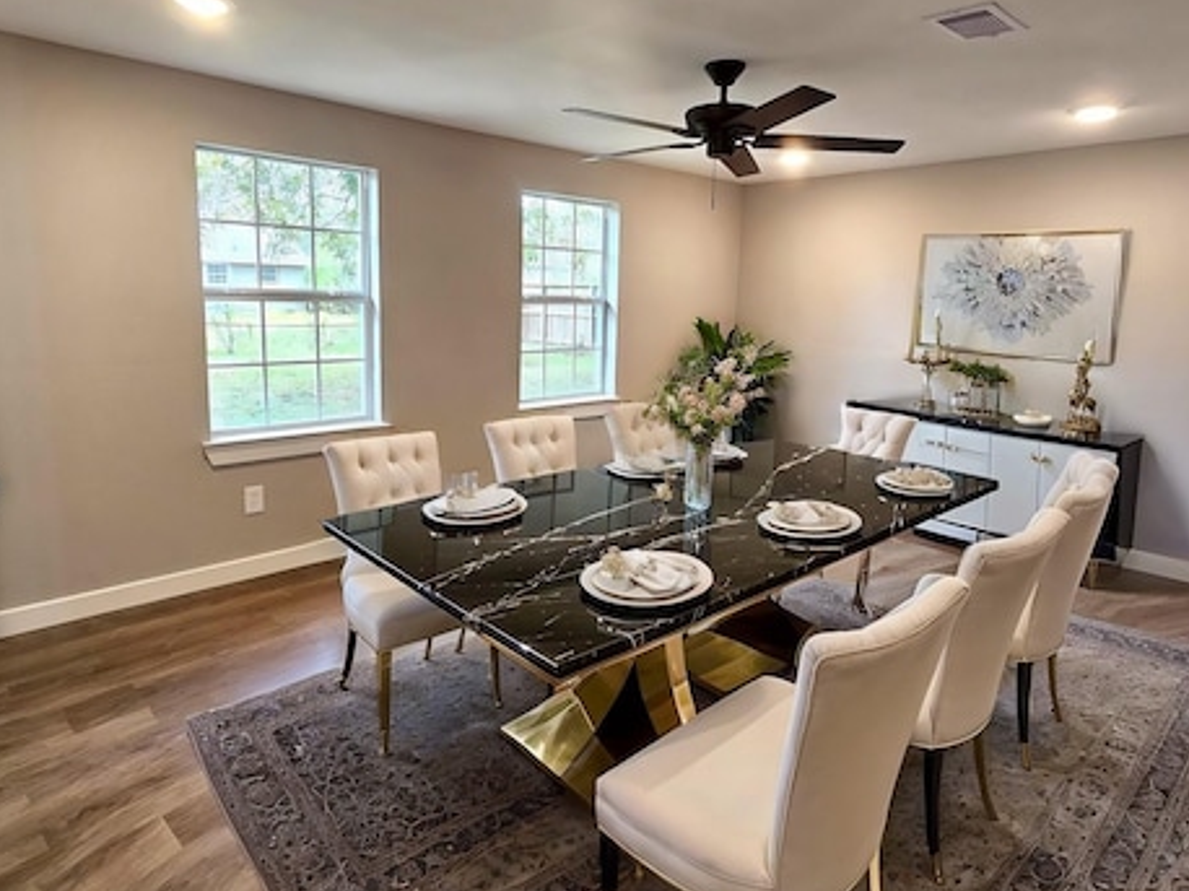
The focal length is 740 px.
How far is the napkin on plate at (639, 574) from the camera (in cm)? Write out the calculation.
Opposite edges: (595, 570), (696, 577)
Physical span ≈ 25.9 cm
Apparent span = sqrt((696 - 595)^2 + (577 - 570)^2) = 101 px
Depth = focal length * physical span / apparent span = 740 * 25.9 / 101 = 189.8 cm
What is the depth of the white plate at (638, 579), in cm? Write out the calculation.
Opposite edges: (579, 575), (713, 583)
Physical span ≈ 33.7 cm
Apparent span = sqrt((713 - 579)^2 + (583 - 575)^2) = 134 px
Depth = focal length * physical span / apparent span = 740 * 33.7 / 134 = 186.1 cm
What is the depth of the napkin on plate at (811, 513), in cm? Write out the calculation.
Opposite edges: (768, 513), (839, 515)
Physical span ≈ 23.5 cm
Apparent span = sqrt((839 - 768)^2 + (515 - 513)^2) = 71 px
Depth = focal length * physical span / apparent span = 740 * 23.5 / 71 = 244.9 cm
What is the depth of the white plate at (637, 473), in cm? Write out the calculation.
Opposite edges: (601, 469), (682, 473)
Physical span ≈ 33.0 cm
Apparent span = sqrt((682 - 601)^2 + (473 - 469)^2) = 81 px
Depth = focal length * physical span / apparent span = 740 * 33.0 / 81 = 301.5 cm
